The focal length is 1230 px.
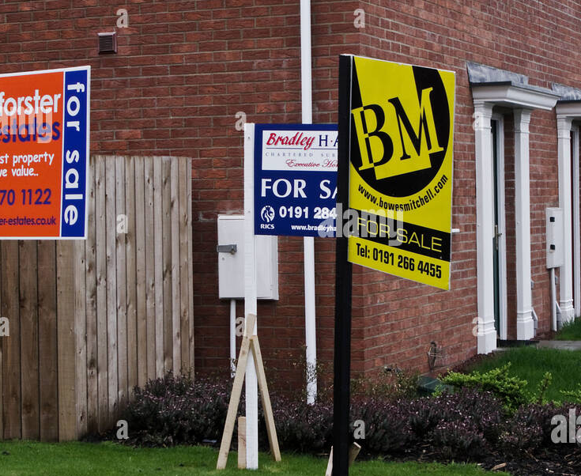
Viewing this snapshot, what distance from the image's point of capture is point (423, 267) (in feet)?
20.4

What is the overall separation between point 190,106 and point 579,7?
814 cm

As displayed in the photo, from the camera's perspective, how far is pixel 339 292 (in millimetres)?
6164

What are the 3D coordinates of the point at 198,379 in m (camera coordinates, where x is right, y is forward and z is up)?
(-0.83, 11.19, -1.29)

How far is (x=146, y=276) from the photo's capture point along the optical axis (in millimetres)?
10559

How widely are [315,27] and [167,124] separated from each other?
1702mm

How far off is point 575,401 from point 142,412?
351cm

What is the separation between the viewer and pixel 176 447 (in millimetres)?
9551

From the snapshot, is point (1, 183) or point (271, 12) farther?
point (271, 12)

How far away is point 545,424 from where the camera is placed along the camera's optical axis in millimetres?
9045

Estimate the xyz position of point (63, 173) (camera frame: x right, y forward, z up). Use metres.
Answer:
(-1.05, 5.79, 0.30)

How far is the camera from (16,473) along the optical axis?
8370 millimetres

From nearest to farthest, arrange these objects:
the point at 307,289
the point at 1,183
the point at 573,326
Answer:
the point at 1,183, the point at 307,289, the point at 573,326

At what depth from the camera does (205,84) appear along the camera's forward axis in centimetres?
1148

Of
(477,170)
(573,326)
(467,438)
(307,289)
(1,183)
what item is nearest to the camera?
(1,183)

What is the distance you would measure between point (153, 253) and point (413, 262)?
483cm

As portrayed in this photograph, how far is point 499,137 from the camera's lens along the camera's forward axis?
48.4 feet

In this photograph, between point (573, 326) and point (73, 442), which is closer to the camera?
point (73, 442)

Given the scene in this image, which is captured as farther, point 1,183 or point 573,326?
point 573,326

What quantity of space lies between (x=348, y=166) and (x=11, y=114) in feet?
5.37

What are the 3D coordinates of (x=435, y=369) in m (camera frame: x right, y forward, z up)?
(1.47, 12.44, -1.34)

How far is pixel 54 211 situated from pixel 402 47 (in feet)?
21.9

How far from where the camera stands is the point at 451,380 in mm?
10525
